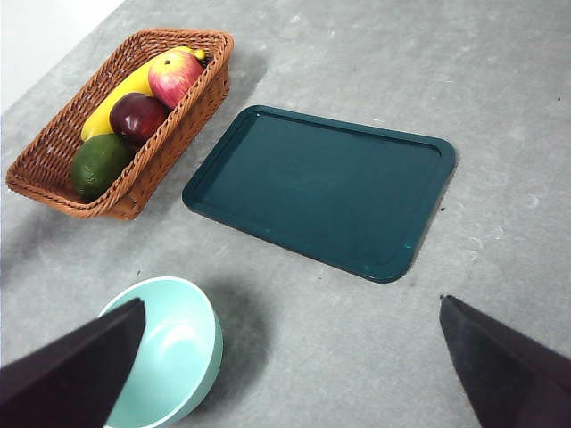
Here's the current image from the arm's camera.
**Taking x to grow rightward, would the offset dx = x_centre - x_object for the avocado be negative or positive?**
positive

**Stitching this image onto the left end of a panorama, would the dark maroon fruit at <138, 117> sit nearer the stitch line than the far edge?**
no

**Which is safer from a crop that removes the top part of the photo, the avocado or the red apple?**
the avocado

